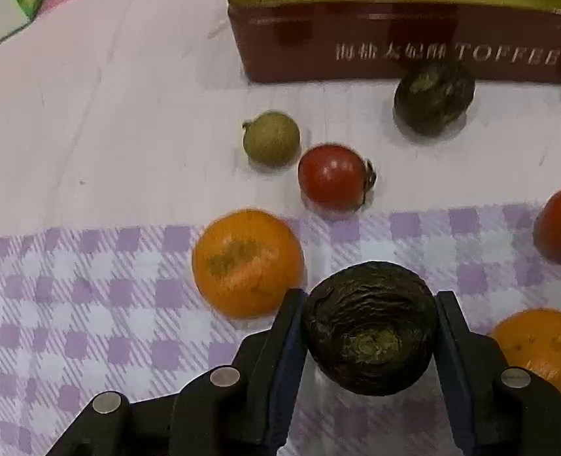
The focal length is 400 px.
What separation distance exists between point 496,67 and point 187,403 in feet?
0.672

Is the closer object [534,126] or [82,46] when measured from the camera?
[534,126]

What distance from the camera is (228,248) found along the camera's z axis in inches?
5.58

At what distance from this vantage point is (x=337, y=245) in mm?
167

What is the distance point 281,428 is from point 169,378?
0.091 meters

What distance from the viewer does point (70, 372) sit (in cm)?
16.6

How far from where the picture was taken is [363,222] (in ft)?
0.555

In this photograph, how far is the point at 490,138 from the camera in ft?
0.570

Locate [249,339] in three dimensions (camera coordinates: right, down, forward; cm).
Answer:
(-0.9, 2.8, 10.1)

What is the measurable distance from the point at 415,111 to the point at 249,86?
9.5 centimetres

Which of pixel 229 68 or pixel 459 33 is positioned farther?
pixel 229 68

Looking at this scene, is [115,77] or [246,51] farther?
[115,77]

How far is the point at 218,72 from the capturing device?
22.4cm

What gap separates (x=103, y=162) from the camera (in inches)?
8.32

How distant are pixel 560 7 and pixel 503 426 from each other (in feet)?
0.960

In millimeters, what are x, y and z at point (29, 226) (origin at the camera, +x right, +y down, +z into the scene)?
(-150, 2, 205)

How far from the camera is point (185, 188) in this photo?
19.3 centimetres

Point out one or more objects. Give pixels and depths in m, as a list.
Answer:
- dark wrinkled fruit (370,329): 0.104 m
- open red toffee tin (432,51): 0.175 m
